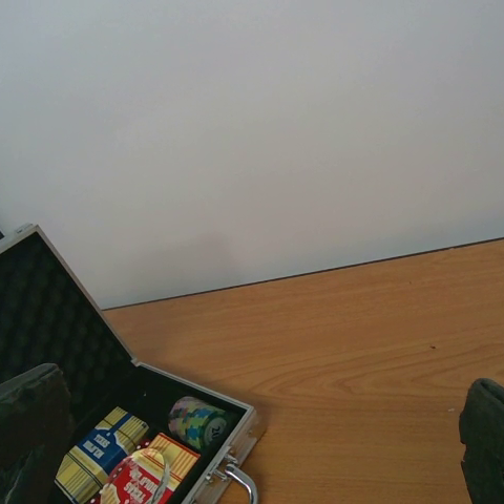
- What's the range from the camera to the metal handle at (232,469)?
- Looks like 33.9 centimeters.
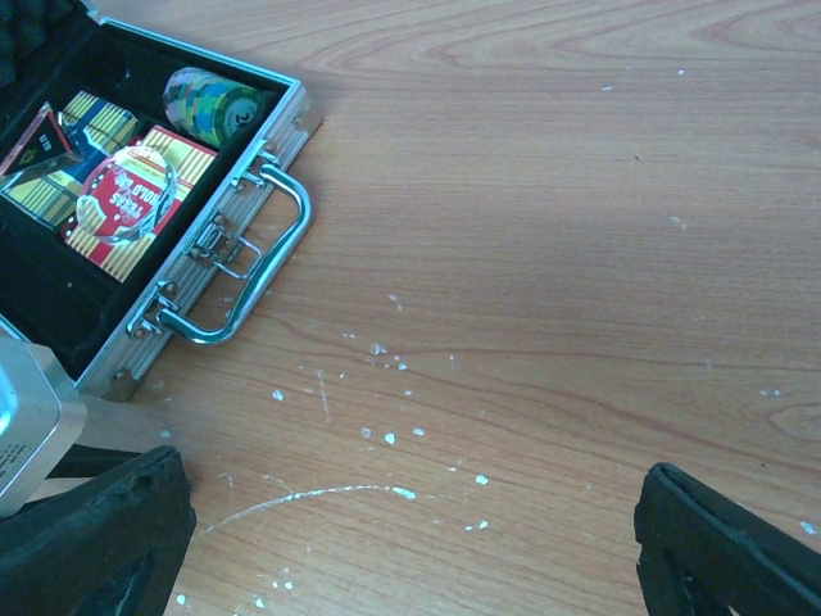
- What's the range from the camera to the case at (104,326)?
- Looks like 25.4 centimeters.
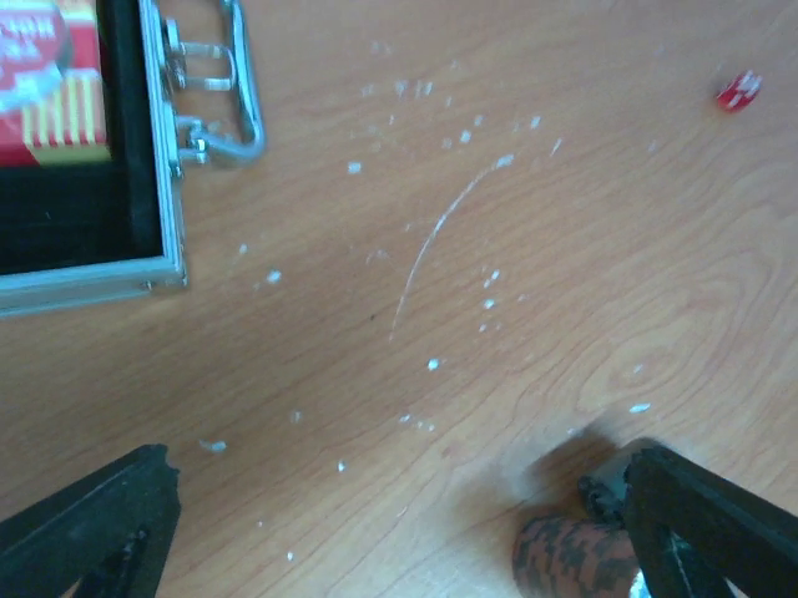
- What's the range from the camera to the metal handle?
- Looks like 19.7 centimeters.
